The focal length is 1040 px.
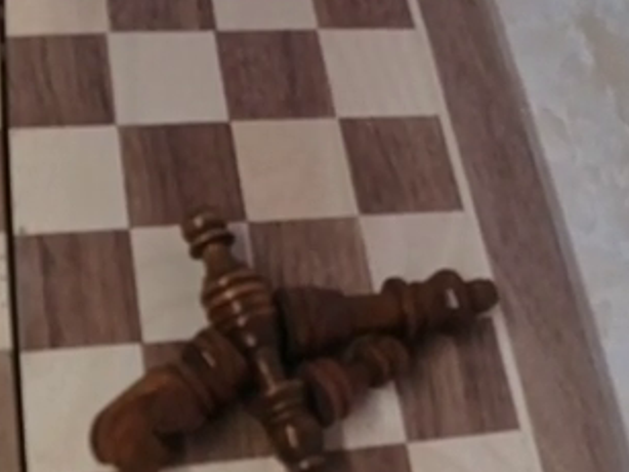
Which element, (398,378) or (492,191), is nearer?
(398,378)

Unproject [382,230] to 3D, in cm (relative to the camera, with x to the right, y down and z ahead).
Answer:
(1.7, -0.1, 27.0)

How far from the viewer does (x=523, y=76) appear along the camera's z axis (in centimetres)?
33.8

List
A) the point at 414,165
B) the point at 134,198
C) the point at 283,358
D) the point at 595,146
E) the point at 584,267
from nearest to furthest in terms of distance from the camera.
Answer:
the point at 283,358
the point at 134,198
the point at 414,165
the point at 584,267
the point at 595,146

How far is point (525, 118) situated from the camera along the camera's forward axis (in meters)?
0.330

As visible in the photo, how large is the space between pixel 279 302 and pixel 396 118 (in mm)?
75

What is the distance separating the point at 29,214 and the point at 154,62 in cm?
5.7

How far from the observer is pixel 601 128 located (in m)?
0.335

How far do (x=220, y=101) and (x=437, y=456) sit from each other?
0.358ft

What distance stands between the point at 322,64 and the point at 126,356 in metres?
0.103

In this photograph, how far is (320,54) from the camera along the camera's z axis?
294mm

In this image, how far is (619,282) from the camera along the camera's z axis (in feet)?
1.011

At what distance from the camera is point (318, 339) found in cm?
23.5

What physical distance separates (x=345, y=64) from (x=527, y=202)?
0.064 metres

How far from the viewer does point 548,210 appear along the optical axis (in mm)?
285

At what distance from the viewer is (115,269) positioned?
0.249m

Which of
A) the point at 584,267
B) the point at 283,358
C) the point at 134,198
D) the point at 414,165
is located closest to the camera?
the point at 283,358

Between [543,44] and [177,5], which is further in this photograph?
[543,44]

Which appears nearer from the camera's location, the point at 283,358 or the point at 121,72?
the point at 283,358

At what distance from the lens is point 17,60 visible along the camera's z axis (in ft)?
0.889

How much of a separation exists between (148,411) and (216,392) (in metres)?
0.017

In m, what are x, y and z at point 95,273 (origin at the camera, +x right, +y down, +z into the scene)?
(-0.052, 0.009, 0.247)

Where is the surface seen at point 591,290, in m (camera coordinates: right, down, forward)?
(0.082, 0.016, 0.305)
